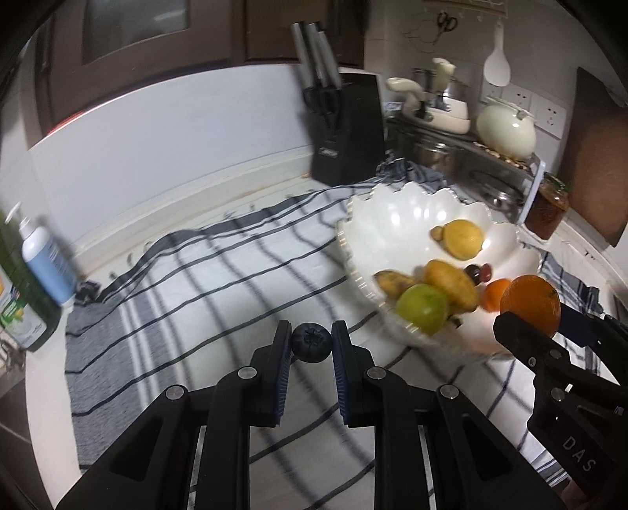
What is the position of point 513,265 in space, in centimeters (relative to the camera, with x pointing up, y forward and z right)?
(0.2, 25.8, 29.0)

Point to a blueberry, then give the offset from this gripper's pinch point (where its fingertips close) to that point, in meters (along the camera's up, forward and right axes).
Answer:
[310,342], offset (-0.004, -0.010, 0.000)

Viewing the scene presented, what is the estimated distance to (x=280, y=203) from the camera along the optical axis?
40.0cm

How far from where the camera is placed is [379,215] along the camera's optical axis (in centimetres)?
31.8

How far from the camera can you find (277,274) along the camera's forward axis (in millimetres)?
295

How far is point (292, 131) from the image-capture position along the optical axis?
17.42 inches

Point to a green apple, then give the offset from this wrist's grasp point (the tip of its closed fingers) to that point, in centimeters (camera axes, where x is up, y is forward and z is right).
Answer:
[422, 308], offset (-0.1, 5.8, 9.5)

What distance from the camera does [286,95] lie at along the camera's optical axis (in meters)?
0.381

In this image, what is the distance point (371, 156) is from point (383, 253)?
0.260 m

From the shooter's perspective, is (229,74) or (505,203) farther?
(505,203)

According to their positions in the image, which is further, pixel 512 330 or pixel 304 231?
pixel 304 231

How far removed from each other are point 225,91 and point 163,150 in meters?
0.142

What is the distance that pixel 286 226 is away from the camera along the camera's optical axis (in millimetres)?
361

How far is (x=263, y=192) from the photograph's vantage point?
1.488ft

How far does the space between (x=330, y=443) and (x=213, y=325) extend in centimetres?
16.8

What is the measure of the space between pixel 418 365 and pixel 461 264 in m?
0.175

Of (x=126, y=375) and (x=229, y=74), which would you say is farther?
(x=229, y=74)

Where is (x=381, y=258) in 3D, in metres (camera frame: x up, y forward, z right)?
(0.011, 0.302, 0.090)

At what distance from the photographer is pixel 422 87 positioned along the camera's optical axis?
40.4cm
